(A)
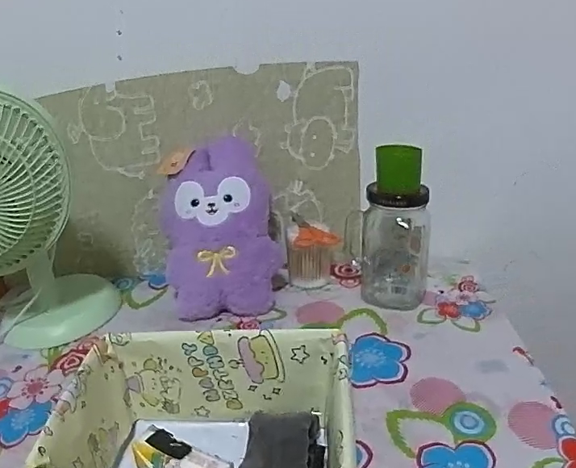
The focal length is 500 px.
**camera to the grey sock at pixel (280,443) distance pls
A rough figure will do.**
About 12 inches.

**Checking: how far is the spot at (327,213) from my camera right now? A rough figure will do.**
27 inches.

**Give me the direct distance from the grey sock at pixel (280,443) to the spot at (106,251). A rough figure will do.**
Roughly 19 inches.

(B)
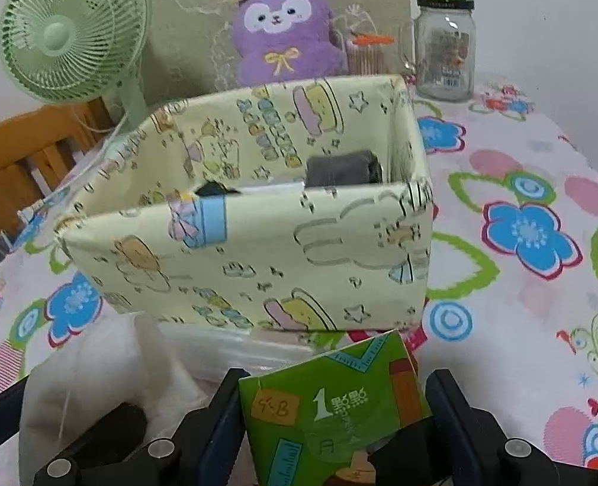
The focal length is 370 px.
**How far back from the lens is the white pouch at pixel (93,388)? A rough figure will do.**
The camera is 4 inches from the white pouch at pixel (93,388).

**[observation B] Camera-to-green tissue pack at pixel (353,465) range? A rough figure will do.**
Maybe 3 inches.

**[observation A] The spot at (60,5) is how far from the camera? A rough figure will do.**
Maybe 23 inches.

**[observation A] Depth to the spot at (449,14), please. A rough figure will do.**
That's 23 inches.

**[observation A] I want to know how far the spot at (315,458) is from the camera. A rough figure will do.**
The depth is 12 inches.

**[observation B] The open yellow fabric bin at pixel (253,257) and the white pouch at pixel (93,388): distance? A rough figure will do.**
~3 inches

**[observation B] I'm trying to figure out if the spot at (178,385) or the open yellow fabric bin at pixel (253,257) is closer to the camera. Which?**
The spot at (178,385) is closest.

